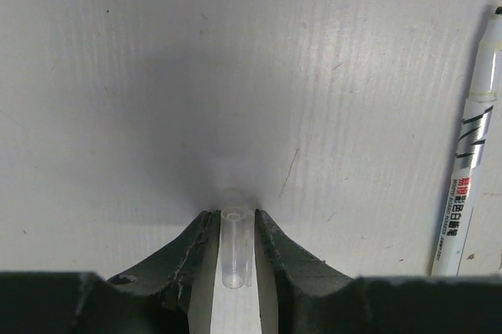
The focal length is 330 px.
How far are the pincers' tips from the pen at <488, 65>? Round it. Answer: about 4 in
